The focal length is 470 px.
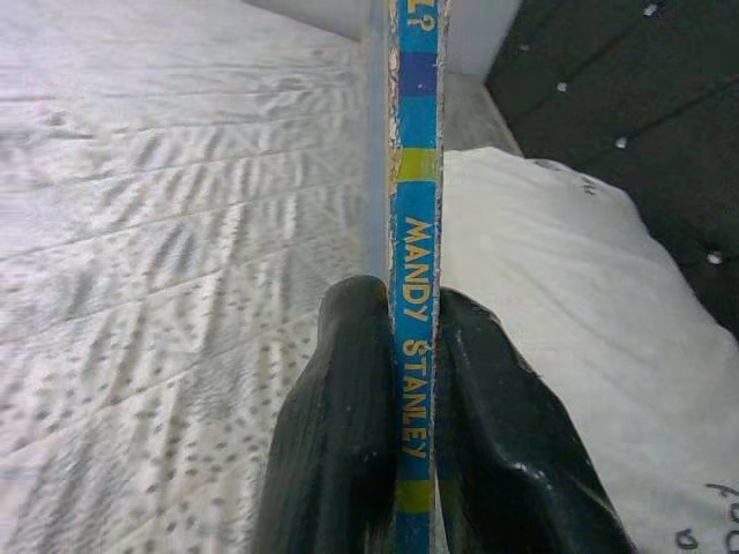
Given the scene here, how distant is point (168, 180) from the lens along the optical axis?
0.62 m

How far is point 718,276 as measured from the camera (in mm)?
600

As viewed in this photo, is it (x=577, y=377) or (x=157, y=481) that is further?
(x=577, y=377)

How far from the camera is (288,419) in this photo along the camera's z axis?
65mm

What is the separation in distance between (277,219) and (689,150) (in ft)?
1.95

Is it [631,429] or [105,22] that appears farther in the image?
[105,22]

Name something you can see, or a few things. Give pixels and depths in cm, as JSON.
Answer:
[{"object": "book", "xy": [413, 173], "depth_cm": 7.4}]

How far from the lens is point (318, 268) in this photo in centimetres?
60.6

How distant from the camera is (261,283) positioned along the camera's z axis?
55.2 cm

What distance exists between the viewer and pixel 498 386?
6.5 cm

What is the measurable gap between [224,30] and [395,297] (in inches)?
46.25

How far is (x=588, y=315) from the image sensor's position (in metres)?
0.46

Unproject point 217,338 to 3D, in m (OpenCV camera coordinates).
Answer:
(-0.162, 0.061, 0.477)

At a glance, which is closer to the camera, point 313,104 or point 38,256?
point 38,256

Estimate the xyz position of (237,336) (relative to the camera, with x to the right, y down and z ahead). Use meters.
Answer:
(-0.146, 0.060, 0.487)

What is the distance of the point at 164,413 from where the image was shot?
0.41 metres

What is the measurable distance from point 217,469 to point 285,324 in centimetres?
17.4

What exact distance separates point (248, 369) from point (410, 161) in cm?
42.5
